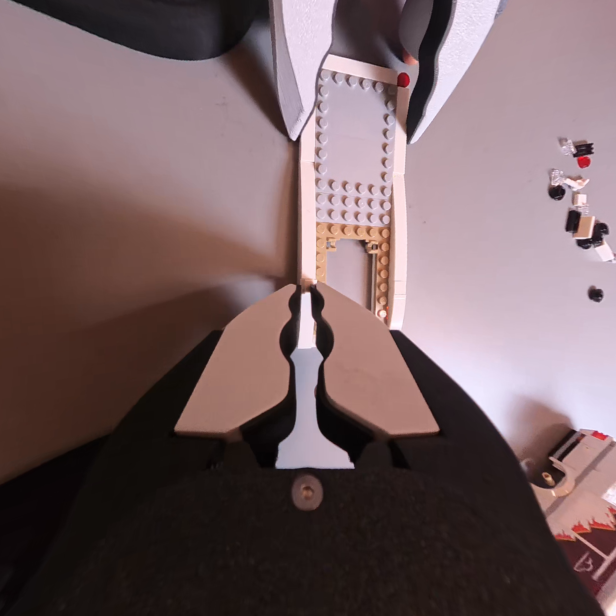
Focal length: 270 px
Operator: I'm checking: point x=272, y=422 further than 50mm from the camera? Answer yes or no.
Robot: Yes
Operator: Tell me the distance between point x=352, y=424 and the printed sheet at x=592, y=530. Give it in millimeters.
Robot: 231
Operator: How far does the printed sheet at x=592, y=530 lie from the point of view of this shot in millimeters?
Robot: 174
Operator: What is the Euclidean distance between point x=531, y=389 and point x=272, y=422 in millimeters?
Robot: 235
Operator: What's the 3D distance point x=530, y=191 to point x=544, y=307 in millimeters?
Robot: 87
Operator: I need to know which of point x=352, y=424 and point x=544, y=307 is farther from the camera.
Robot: point x=544, y=307
